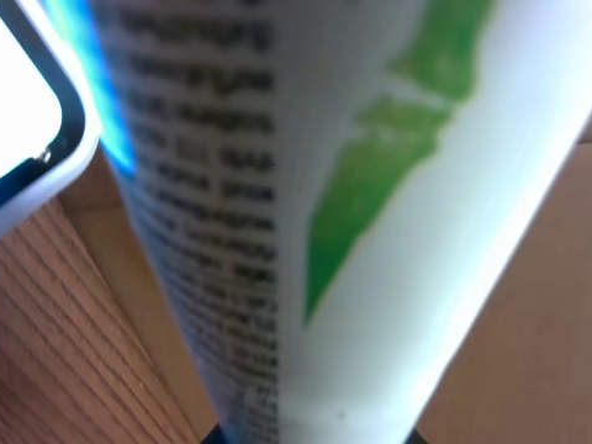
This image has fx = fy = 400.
1. Camera distance of pixel (577, 223), in cm? Digits only.
17.7
2. Depth of pixel (587, 244) from the viewer, in cm? Digits only.
18.1
3. Determine the distance from pixel (587, 244) to pixel (551, 363). Measure in cm. Digits only.
8.1
4. Report the depth value at pixel (551, 363). Measure in cm. Digits only.
22.0
5. What is the depth value of pixel (522, 292), in cm? Digits only.
20.2
6. Determine the distance from pixel (486, 331) to pixel (84, 321). Measure in cm. Digits only.
22.4
7. is pixel (77, 331) closer than 10 cm to the camera
Write 1 for yes and 0 for no.
0
8. Where along the depth axis is pixel (486, 331), counting from the camera, in cm? Digits only.
21.8
